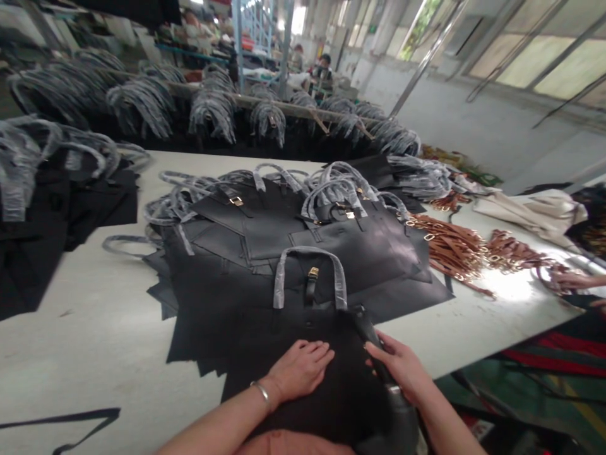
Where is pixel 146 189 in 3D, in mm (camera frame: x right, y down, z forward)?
(-562, -181, 746)

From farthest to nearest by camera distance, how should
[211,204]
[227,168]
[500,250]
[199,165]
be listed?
[227,168] > [199,165] > [500,250] > [211,204]

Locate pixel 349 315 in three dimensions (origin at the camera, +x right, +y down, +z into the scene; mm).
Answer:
(122, 303, 504)

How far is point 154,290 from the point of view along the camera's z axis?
0.494m

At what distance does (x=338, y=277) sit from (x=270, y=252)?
214 millimetres

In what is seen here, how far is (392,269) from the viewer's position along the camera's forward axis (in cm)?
63.4

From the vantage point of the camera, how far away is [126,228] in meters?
0.602

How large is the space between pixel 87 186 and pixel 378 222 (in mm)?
918

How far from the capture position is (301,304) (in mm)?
516

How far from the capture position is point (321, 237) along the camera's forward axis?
2.022ft

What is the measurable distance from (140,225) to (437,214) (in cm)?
123.2

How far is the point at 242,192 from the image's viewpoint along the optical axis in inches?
26.14

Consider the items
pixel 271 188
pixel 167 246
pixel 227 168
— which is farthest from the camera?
pixel 227 168

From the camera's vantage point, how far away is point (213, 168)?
109.5 centimetres

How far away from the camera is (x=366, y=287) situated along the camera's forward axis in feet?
1.905

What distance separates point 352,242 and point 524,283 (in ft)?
2.506

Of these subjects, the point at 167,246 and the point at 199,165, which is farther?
the point at 199,165

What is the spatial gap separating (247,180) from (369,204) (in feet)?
1.561

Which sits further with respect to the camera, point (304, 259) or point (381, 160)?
point (381, 160)

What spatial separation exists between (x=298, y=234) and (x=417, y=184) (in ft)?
2.387

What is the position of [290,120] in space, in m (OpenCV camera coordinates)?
(-0.091, -1.078, 1.526)

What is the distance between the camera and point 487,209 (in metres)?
1.109

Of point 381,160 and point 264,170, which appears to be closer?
point 264,170
